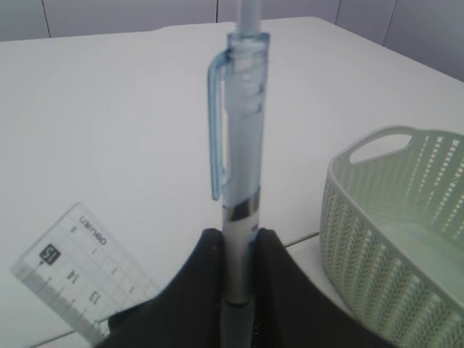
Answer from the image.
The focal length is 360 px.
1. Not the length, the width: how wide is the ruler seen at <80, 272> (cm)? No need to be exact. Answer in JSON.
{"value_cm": 4}
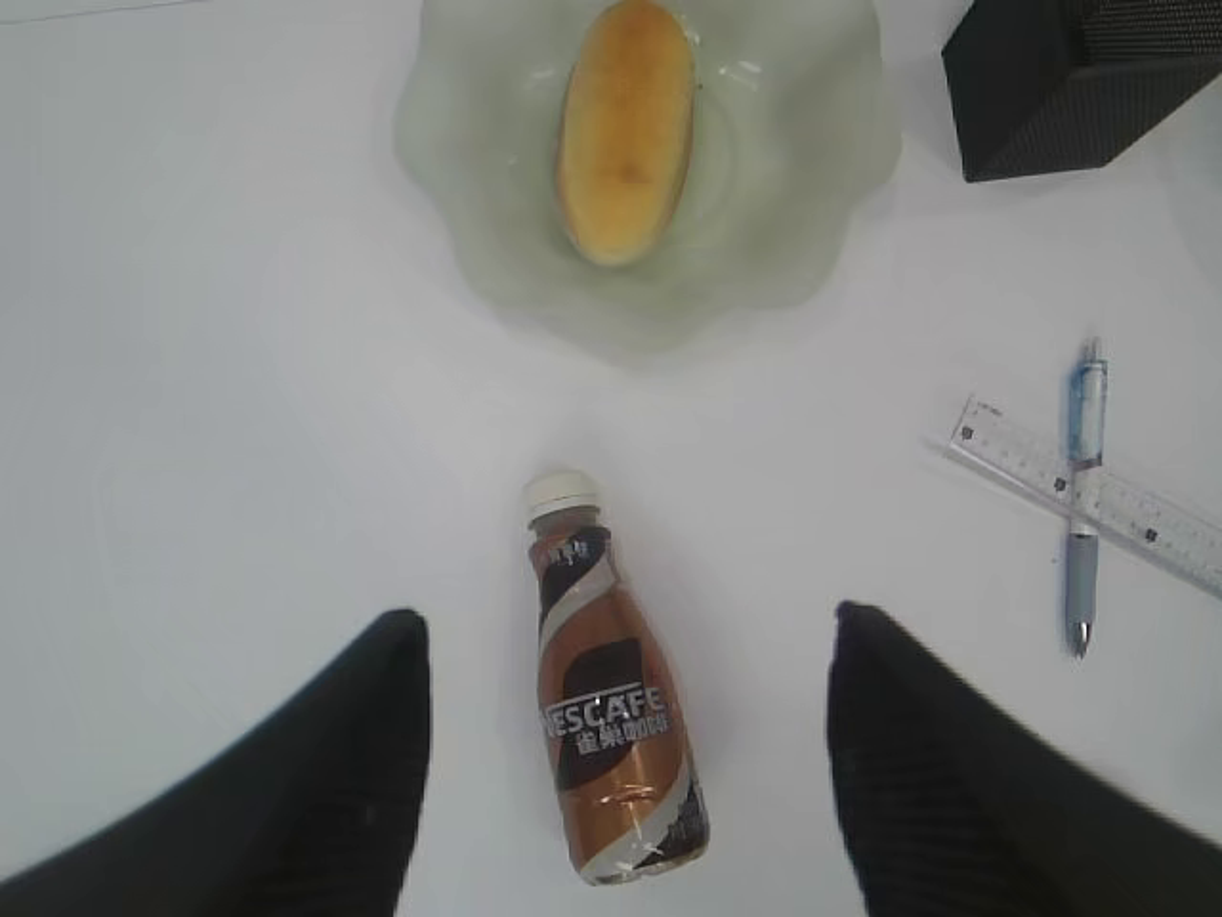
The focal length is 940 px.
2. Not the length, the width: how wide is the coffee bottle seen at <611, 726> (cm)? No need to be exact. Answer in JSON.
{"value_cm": 6}
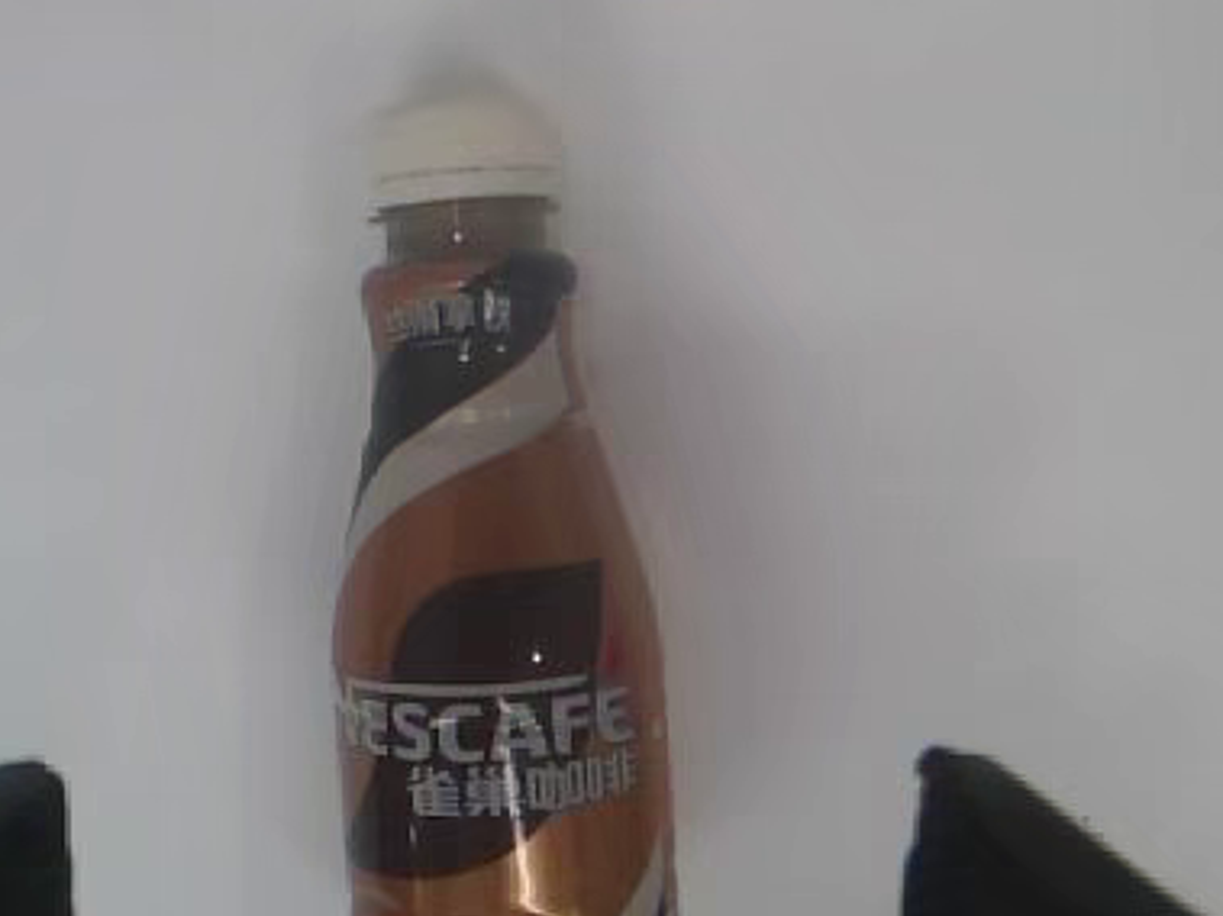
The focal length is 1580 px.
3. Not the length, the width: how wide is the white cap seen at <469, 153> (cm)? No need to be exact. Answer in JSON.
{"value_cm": 2}
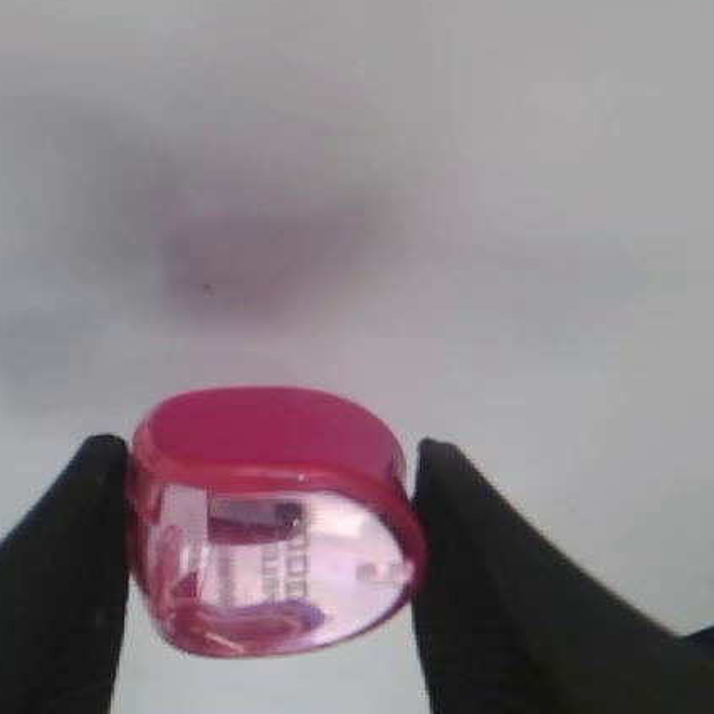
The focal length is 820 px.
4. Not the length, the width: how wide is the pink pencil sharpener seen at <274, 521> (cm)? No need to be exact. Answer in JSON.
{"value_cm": 4}
